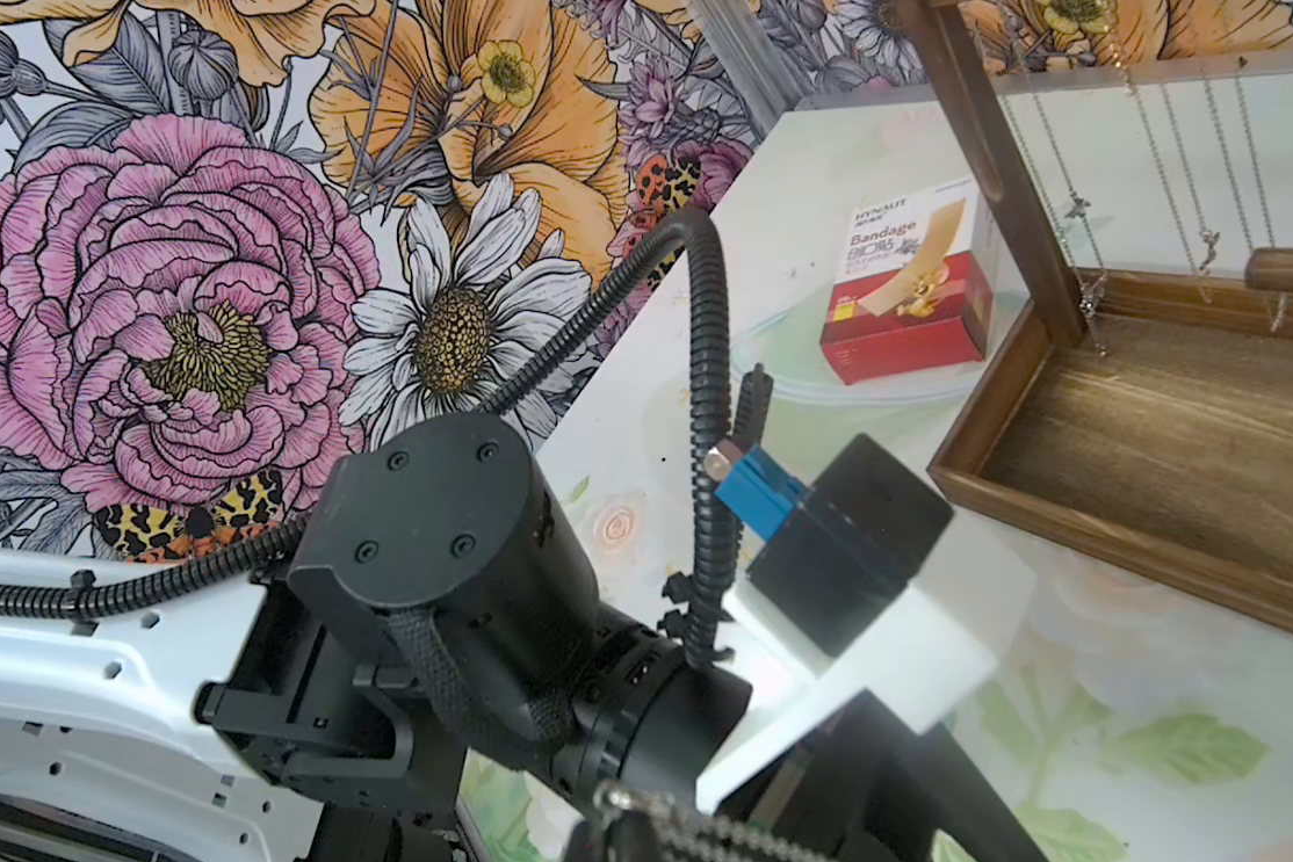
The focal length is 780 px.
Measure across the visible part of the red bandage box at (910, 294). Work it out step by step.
True size ≈ 13.3 cm
Opposite edges: (893, 198), (923, 368)
Apparent size = sqrt((923 - 893)^2 + (368 - 198)^2) = 173 px
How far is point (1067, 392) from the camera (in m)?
0.469
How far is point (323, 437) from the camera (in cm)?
77.0
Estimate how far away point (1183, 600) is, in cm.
37.7
